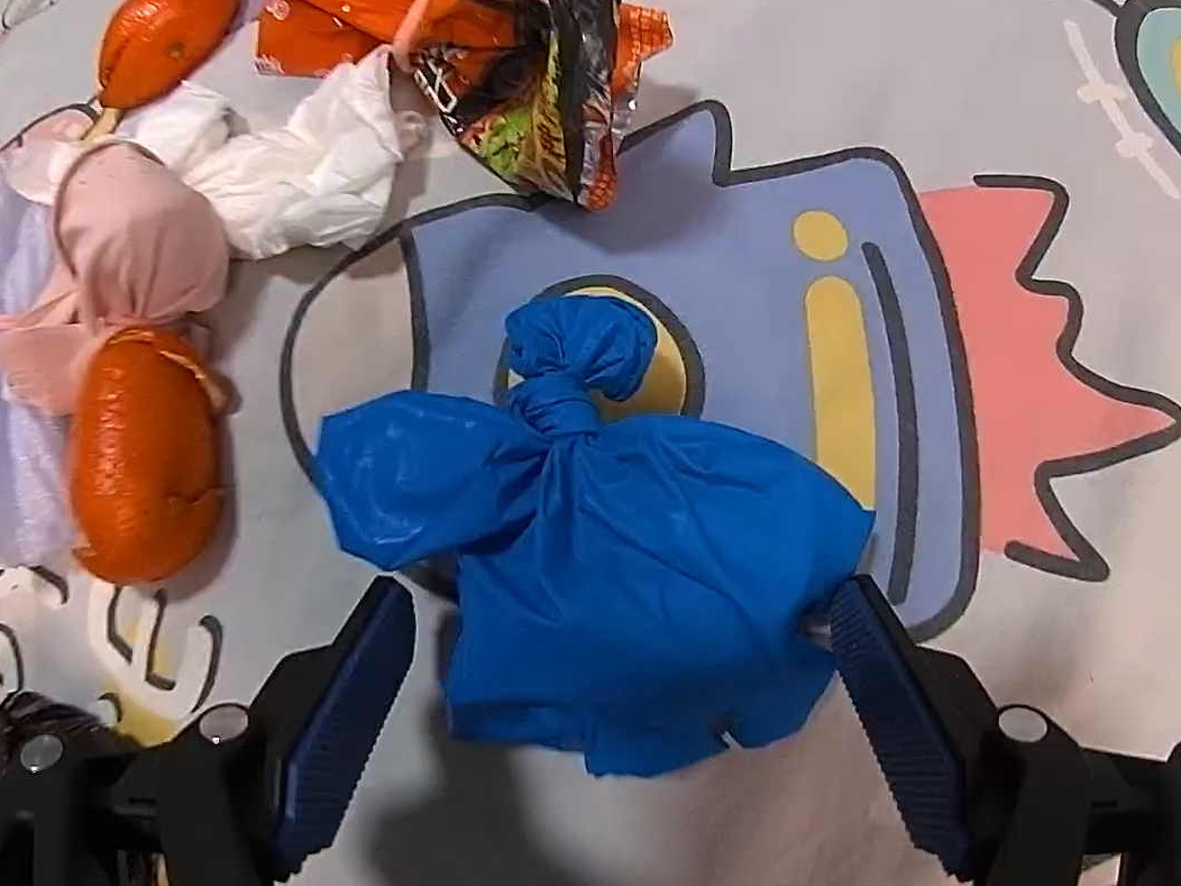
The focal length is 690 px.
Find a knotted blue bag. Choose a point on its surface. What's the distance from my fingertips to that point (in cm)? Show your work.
Where the fingertips would meet: pixel (631, 593), depth ≈ 12.9 cm
Knotted blue bag: pixel (605, 550), depth ≈ 10.8 cm
Ahead = object depth - fingertip depth = 10.8 - 12.9 = -2.1 cm
Right of the fingertips ≈ -0.4 cm
Down from the fingertips ≈ -1.3 cm
Straight-line distance = √(ahead² + right² + down²) = √((-2.1)² + (-0.4)² + (-1.3)²) = 2.5 cm
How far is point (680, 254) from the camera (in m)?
0.156
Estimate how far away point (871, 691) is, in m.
0.094
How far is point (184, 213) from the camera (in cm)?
13.9
